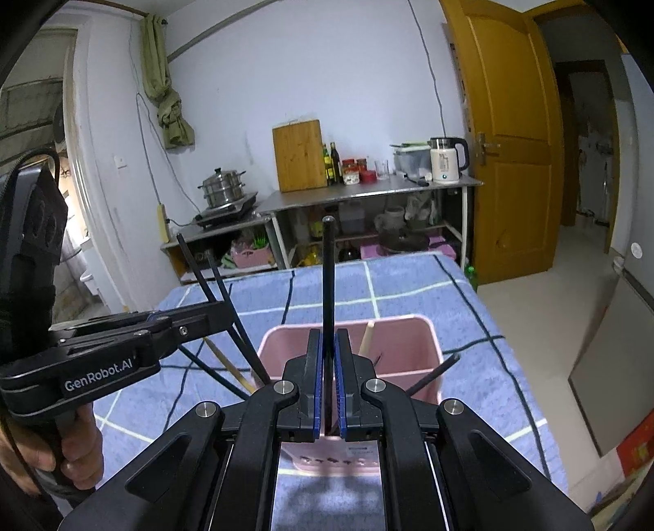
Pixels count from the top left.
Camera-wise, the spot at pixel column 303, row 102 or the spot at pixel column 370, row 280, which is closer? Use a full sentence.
Of the spot at pixel column 303, row 102 and the spot at pixel column 370, row 280, nearest the camera position is the spot at pixel column 370, row 280.
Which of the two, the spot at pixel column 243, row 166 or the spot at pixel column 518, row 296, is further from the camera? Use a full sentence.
For the spot at pixel column 243, row 166 versus the spot at pixel column 518, row 296, the deeper object is the spot at pixel column 243, row 166.
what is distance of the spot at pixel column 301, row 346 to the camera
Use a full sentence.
The range from the camera to the spot at pixel column 301, row 346 is 0.24 m.
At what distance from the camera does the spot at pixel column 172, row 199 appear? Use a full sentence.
From the viewpoint of this photo, the spot at pixel column 172, row 199 is 1.40 m away.
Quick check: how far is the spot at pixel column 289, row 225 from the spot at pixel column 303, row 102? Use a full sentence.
The distance separating the spot at pixel column 289, row 225 and the spot at pixel column 303, row 102 is roughly 0.81 m.
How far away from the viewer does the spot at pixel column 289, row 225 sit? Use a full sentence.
From the viewpoint of this photo, the spot at pixel column 289, row 225 is 1.47 m away.
